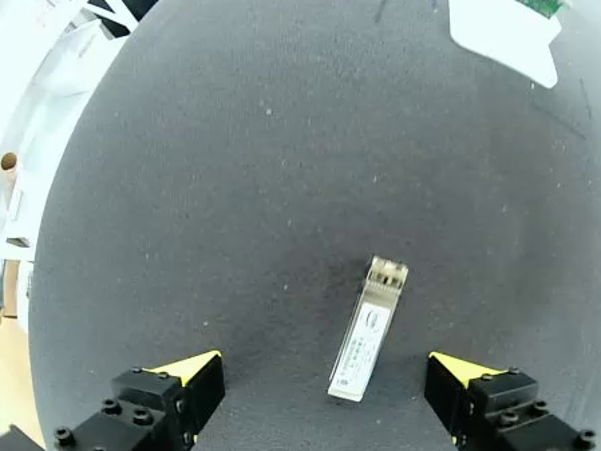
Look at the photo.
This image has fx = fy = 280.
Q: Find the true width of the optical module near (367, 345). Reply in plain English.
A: That'd be about 0.014 meters.
